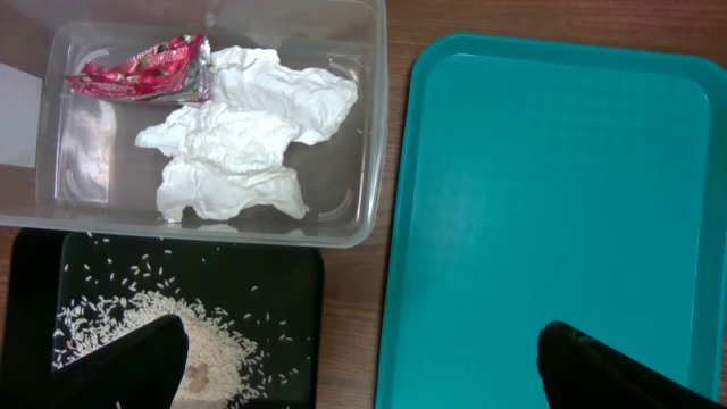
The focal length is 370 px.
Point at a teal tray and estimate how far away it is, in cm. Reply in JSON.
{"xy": [561, 220], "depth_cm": 34.9}
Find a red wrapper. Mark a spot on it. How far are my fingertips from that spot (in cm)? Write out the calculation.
Where the fingertips would meet: at (361, 336), depth ≈ 9.5 cm
Red wrapper: at (160, 77), depth ≈ 31.8 cm
Ahead = object depth − fingertip depth = 31.8 − 9.5 = 22.3 cm
Right of the fingertips ≈ -17.6 cm
Down from the fingertips ≈ -14.5 cm
Distance = √(ahead² + right² + down²) = √(22.3² + (-17.6)² + (-14.5)²) = 31.9 cm
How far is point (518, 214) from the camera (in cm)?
34.9
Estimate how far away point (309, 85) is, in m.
0.336
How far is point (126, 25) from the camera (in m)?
0.341
